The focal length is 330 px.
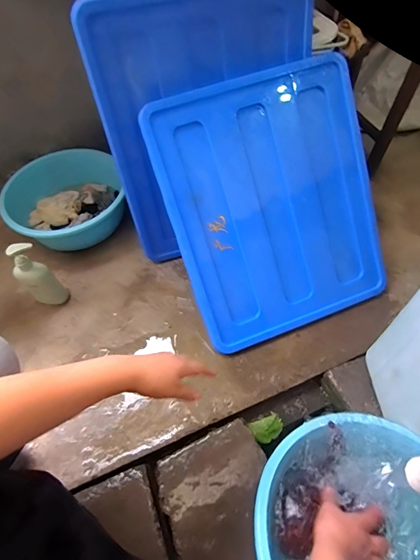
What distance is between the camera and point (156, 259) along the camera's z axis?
3.101 feet

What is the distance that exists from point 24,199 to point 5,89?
300mm

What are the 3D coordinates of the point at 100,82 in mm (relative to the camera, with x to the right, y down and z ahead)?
(-220, -396, 660)

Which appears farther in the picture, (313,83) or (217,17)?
(313,83)

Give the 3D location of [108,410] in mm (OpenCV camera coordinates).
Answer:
(-229, 296, 745)

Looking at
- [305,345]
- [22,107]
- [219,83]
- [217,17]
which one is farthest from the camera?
[22,107]

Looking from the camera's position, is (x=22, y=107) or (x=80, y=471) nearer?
(x=80, y=471)

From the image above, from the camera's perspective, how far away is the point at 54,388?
33.0 cm

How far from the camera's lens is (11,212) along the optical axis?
3.363 feet

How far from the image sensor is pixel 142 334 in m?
0.840

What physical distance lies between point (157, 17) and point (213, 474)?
90.9 cm

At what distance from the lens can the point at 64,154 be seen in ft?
3.409

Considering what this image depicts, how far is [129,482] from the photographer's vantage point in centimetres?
65.4

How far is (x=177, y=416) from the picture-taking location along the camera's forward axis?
73.3 centimetres

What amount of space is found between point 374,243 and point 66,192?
3.103 feet

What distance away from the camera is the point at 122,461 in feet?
2.266

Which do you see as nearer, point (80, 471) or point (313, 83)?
point (80, 471)

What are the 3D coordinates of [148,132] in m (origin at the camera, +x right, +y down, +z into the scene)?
(-0.135, -0.325, 0.723)

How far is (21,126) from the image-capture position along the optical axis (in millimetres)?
958

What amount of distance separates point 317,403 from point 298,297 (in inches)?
10.11

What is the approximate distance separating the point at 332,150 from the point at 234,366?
1.837 ft

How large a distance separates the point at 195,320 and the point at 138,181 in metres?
0.378

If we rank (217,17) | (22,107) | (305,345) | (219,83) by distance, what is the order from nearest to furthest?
(217,17) → (219,83) → (305,345) → (22,107)
